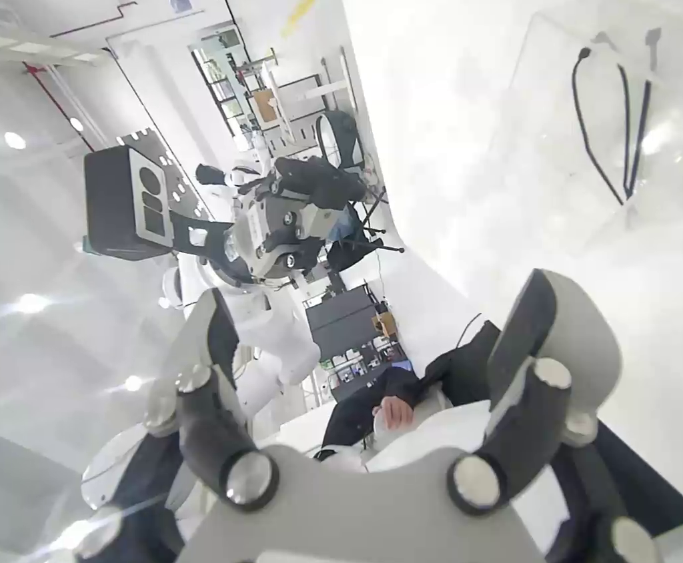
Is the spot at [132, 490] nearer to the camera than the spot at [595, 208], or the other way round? spot at [132, 490]
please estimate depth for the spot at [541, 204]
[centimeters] 22.1
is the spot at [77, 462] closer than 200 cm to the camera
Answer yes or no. No.
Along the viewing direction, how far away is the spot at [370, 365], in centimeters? 501.5
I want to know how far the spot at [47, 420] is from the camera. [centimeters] 330.8
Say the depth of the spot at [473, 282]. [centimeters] 38.4
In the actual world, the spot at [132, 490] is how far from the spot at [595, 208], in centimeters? 25.7
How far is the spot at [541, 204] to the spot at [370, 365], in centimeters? 502.2
